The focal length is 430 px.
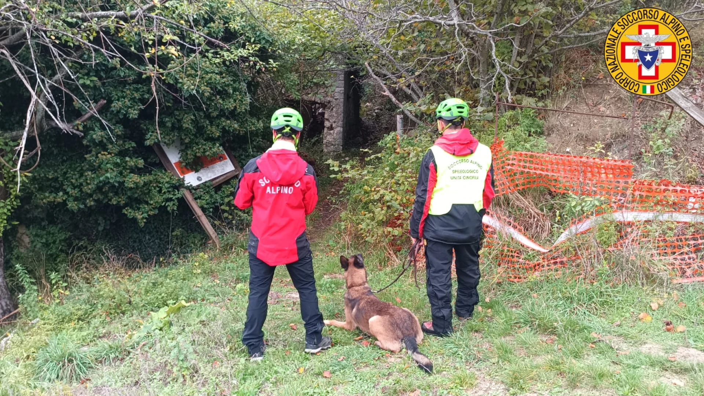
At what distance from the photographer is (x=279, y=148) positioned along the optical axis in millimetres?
3547

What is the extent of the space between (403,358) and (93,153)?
656 centimetres

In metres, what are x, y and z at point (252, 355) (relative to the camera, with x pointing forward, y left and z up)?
(3.71, 0.85, -1.36)

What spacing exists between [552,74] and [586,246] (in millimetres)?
4319

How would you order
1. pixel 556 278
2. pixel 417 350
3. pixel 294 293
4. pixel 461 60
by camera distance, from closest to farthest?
1. pixel 417 350
2. pixel 556 278
3. pixel 294 293
4. pixel 461 60

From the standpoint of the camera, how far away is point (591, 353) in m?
3.44

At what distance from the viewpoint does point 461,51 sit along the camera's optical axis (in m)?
6.77

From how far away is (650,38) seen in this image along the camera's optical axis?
229 inches

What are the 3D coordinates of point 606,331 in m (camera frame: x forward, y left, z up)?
(3.75, -2.22, -1.16)

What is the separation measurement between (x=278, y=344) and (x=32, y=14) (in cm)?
432

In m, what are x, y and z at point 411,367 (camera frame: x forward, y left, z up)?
(3.43, -0.48, -1.35)

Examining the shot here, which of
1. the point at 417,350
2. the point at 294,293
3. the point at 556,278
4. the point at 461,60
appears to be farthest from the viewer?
the point at 461,60

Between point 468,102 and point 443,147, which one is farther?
point 468,102

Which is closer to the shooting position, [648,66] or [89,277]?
[648,66]

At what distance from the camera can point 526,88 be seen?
24.8 feet

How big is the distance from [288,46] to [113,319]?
651 cm

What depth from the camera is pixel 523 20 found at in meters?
6.44

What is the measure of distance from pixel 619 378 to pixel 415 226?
186cm

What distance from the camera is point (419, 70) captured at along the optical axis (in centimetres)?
790

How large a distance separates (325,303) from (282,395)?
1897 millimetres

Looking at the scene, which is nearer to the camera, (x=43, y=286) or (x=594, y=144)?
(x=594, y=144)

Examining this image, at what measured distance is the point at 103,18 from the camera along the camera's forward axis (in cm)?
625

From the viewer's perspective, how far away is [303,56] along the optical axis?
10.2 metres
